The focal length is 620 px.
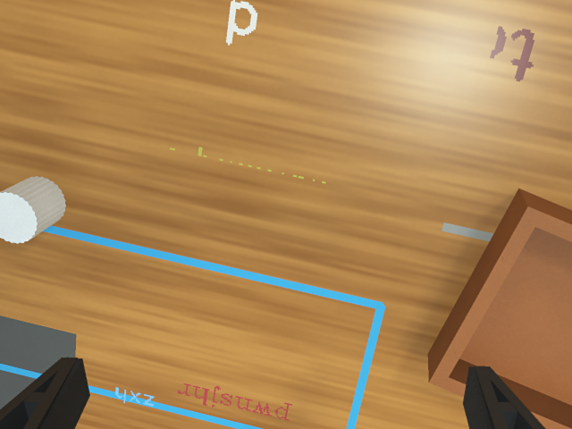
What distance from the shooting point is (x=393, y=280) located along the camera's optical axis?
0.709 ft

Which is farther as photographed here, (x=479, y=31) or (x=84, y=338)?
(x=84, y=338)

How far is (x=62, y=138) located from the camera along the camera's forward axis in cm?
22.2

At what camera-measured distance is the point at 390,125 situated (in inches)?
7.77

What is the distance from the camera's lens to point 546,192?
0.20m

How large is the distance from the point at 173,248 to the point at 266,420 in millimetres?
80

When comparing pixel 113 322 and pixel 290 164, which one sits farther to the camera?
pixel 113 322

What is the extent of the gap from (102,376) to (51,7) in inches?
5.63

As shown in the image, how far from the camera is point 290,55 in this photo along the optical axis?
0.643 ft

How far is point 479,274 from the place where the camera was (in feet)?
0.66

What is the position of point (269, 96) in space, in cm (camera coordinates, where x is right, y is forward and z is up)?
(-0.5, 20.2, 3.8)

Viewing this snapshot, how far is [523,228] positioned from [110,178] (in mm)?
141

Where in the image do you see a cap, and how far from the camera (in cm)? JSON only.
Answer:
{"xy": [25, 209], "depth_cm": 21.3}

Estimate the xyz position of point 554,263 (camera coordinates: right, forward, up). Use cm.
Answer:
(8.9, 19.9, -1.6)

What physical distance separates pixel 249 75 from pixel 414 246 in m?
0.08

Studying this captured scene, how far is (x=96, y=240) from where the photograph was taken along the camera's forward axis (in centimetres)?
23.4

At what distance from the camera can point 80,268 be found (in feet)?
0.79
